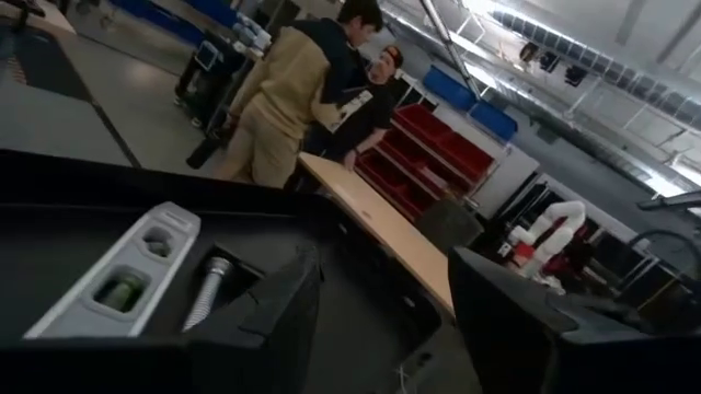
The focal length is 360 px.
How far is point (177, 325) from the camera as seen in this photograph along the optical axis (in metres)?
0.227

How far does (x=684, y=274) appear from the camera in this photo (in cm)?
359.0

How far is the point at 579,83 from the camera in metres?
3.829

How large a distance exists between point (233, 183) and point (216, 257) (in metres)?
0.101

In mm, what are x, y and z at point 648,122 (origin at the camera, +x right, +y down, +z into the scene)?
(3083, -818, 3649)

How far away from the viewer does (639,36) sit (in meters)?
3.133

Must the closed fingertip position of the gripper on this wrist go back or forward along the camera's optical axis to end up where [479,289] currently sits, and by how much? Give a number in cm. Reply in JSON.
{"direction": "back", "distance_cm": 2.5}

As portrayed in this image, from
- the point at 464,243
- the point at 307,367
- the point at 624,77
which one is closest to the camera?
the point at 307,367

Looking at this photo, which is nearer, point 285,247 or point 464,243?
point 285,247

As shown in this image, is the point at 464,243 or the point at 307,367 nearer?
the point at 307,367

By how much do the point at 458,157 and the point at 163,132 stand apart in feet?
8.759

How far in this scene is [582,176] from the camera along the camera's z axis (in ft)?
12.910

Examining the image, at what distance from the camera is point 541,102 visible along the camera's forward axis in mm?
4006

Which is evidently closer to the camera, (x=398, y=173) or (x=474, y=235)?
(x=474, y=235)

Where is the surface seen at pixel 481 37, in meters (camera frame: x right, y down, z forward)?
(1.559, -1.978, 4.275)

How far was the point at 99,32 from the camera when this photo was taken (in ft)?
11.345

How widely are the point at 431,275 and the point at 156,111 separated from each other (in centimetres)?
271.1

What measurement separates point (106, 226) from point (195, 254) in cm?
6.8

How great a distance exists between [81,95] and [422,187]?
295.1 cm

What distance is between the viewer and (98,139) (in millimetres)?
2241

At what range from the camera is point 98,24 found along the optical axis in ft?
11.335

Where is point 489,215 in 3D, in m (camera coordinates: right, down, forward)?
(1.472, 0.157, 3.828)

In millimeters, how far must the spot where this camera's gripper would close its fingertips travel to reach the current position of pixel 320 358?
215

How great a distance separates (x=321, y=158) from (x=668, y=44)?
3134 mm

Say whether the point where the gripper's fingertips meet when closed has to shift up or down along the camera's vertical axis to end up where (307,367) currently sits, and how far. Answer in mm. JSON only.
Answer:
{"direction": "down", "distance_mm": 21}

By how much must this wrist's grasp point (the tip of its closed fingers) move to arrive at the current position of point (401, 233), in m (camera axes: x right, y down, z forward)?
(0.303, 0.196, 2.190)

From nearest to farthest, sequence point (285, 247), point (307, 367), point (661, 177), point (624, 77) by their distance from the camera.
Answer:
point (307, 367) < point (285, 247) < point (624, 77) < point (661, 177)
